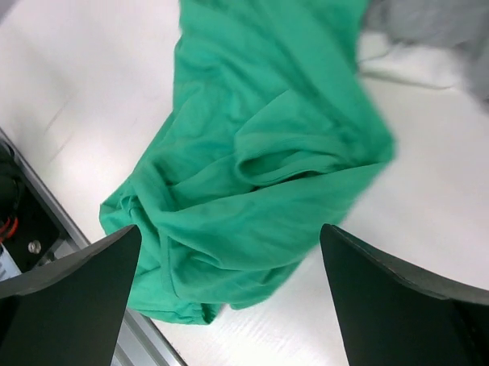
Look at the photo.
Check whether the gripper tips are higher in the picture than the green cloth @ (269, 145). No.
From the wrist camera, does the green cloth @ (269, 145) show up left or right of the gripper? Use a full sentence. Aligning the TCP with the green cloth requires a shift to the right.
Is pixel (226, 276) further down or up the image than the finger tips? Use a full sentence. Pixel (226, 276) is further down in the image.
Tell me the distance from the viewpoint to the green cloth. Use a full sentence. Looking through the camera, the green cloth is about 256 millimetres away.
